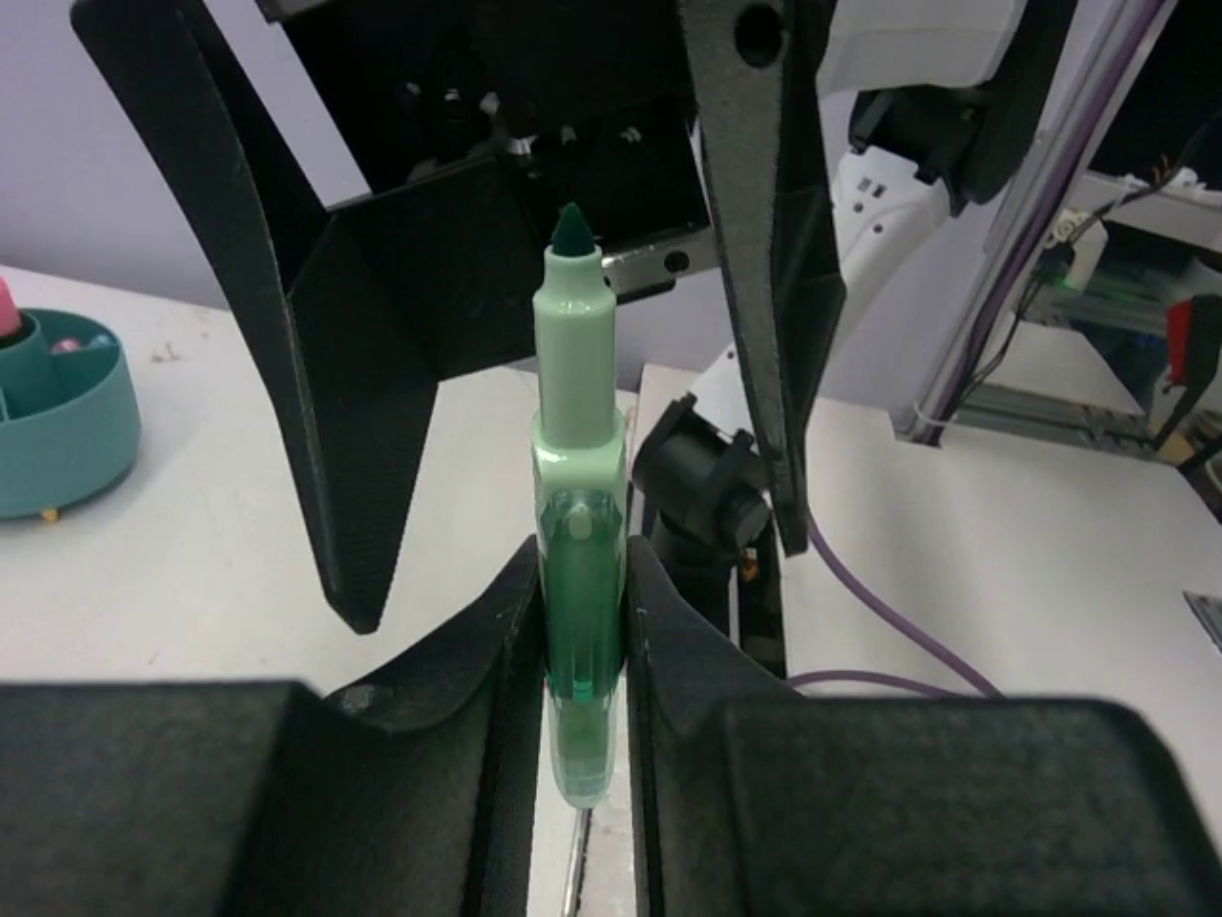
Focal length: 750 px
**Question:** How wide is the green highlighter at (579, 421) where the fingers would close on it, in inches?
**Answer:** 0.5 in

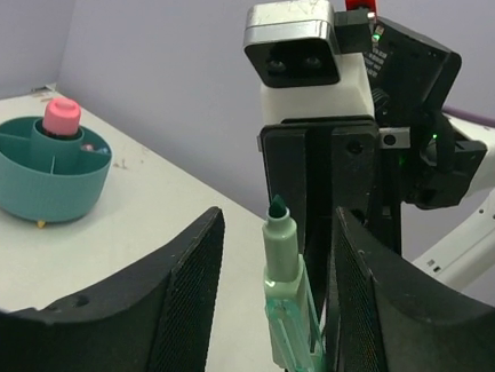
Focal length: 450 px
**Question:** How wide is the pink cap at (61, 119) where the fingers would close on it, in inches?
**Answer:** 1.7 in

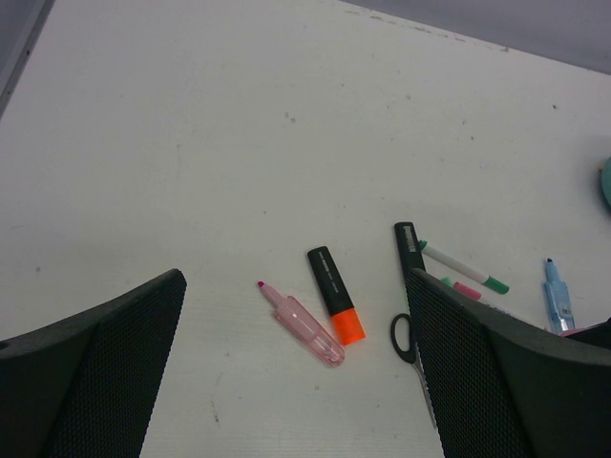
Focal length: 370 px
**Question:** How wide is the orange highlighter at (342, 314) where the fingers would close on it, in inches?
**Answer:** 1.0 in

